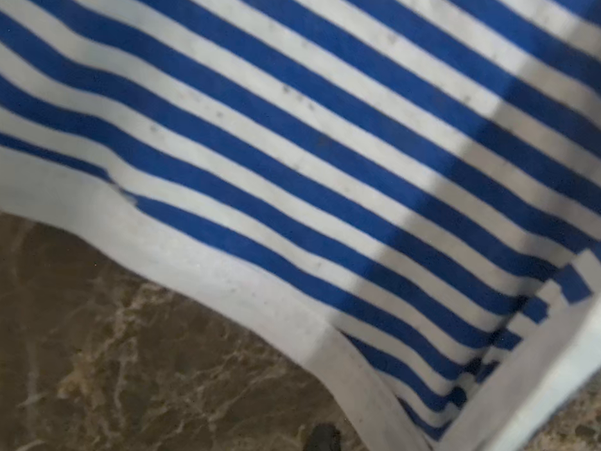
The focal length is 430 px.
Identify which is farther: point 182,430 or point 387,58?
point 182,430

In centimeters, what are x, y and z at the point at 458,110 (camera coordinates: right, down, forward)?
(3.2, -2.2, 8.1)

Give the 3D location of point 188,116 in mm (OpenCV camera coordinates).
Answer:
(-22, -21, 95)

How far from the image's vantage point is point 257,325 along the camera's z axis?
105mm

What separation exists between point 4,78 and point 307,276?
6.9 cm

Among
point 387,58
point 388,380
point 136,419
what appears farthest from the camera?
point 136,419

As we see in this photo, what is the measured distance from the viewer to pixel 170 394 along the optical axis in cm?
12.1

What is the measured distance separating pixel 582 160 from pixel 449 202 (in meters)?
0.028

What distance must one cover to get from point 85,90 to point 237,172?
0.032 m

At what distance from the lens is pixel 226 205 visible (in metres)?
0.099

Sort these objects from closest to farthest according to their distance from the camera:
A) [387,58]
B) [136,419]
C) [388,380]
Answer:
[387,58]
[388,380]
[136,419]

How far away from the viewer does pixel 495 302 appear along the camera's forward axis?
0.090 metres

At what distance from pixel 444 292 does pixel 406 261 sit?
0.011m

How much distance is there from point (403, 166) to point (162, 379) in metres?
0.078

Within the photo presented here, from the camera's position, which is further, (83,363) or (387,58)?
(83,363)

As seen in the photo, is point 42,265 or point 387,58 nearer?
point 387,58

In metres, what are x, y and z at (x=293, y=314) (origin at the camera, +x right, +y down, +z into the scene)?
(0.000, 0.019, 0.103)

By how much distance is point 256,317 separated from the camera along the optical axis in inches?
4.12

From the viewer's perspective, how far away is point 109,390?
0.124m

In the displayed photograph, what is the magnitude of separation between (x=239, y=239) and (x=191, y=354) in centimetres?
3.3

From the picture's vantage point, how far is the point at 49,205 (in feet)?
0.339

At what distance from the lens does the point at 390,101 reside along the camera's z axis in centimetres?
8.5

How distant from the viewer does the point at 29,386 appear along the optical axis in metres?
0.128
